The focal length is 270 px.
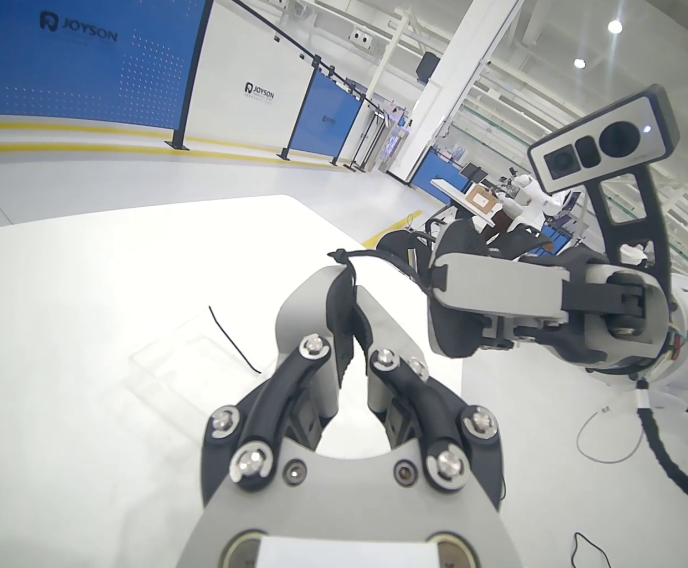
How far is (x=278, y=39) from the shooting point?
2281 millimetres

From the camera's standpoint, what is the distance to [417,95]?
459.2 centimetres

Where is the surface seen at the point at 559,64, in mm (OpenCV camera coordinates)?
(3486, -3592, 3853)

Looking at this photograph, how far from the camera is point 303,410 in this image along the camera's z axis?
84 millimetres

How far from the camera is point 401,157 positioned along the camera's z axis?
16.135ft

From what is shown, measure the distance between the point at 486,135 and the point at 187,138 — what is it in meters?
5.163

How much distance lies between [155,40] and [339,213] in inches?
78.35

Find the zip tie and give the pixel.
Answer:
(339, 254)

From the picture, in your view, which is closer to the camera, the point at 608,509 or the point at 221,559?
the point at 221,559

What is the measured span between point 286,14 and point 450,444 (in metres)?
5.558

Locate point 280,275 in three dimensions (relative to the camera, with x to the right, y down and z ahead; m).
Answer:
(-0.108, -0.014, 0.458)

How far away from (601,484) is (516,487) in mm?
875

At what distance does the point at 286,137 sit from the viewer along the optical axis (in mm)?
3147

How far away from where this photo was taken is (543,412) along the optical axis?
6.252 feet

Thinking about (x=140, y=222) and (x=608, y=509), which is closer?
(x=140, y=222)

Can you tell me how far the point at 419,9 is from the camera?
403.5 cm

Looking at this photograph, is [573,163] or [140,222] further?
[140,222]

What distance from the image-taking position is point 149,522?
0.561 feet
